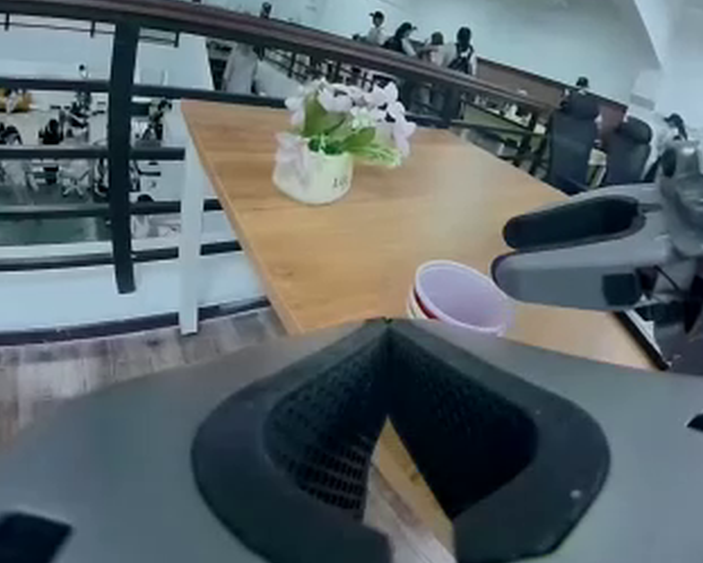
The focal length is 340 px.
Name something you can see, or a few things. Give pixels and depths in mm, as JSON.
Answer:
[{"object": "cup", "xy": [462, 295], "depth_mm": 279}]

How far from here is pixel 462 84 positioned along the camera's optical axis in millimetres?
1257

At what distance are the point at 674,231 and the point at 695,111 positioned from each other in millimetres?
5731

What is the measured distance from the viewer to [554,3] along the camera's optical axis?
3.610 meters

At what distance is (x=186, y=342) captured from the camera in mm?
1141

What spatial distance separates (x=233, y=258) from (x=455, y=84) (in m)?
1.188

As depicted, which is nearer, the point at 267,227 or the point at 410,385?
the point at 410,385

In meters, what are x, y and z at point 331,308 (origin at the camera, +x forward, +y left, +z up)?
(0.349, 0.020, -0.027)

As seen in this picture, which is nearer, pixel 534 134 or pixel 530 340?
pixel 530 340

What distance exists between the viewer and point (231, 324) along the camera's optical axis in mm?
1252

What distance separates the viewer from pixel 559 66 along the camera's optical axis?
13.184 feet

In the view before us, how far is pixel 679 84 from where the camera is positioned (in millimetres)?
2991

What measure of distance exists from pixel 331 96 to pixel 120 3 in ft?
2.048

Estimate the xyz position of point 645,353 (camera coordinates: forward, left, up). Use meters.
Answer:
(0.406, -0.399, -0.133)

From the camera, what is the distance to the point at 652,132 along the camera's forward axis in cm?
208.4

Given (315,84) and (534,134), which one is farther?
(534,134)

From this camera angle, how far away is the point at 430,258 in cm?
46.7

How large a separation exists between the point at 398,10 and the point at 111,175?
20.911 feet
